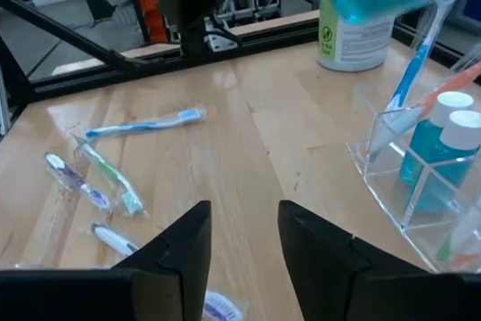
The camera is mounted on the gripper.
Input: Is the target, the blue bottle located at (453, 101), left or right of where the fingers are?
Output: Right
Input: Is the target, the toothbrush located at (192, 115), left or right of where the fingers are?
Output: Left
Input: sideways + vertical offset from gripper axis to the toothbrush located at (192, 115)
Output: 4.6 cm to the left, 3.0 cm down
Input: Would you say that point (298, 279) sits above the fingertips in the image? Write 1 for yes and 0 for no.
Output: 0
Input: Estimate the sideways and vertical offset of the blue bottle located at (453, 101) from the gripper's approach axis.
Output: 16.8 cm to the right, 2.3 cm up
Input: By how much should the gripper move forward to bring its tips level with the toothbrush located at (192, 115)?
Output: Approx. 32.5 cm
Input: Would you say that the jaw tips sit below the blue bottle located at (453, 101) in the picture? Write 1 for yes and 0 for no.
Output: 1
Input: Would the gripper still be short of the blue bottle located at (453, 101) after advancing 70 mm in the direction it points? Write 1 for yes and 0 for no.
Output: 1
